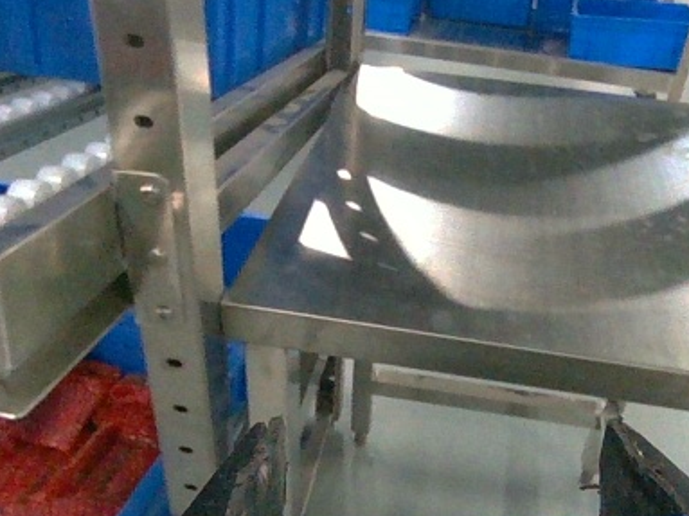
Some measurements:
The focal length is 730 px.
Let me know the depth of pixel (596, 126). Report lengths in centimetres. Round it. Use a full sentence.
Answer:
From the viewpoint of this photo, pixel (596, 126) is 95 centimetres away.
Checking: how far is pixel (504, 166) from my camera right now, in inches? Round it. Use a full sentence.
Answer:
Pixel (504, 166) appears at a camera distance of 32 inches.
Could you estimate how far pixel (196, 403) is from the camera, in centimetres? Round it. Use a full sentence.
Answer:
The distance from the camera to pixel (196, 403) is 58 centimetres.
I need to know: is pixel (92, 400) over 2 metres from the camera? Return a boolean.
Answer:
False
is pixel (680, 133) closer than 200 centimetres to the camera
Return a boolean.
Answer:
True
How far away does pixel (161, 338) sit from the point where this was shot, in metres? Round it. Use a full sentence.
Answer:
The depth of pixel (161, 338) is 0.55 metres.
